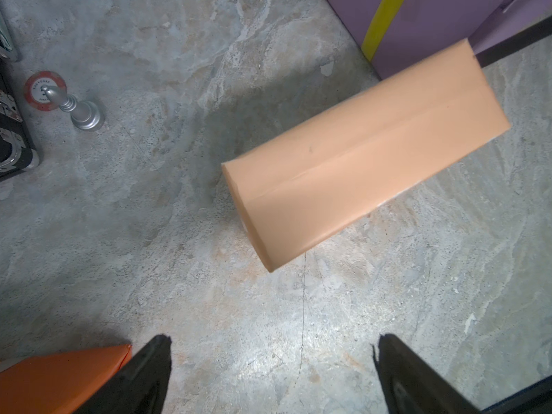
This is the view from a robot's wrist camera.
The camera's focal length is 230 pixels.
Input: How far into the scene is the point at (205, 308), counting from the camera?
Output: That's 23.4 centimeters.
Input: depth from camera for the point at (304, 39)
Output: 27.6 centimeters or so.
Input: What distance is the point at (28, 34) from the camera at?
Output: Close to 24.6 centimeters.
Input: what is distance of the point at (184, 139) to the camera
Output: It's roughly 25.0 centimeters from the lens.
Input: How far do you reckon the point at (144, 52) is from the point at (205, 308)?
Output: Somewhere around 26.8 centimeters.
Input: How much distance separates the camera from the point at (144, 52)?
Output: I'd say 25.6 centimeters.
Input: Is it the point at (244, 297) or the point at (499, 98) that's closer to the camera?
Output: That would be the point at (244, 297).
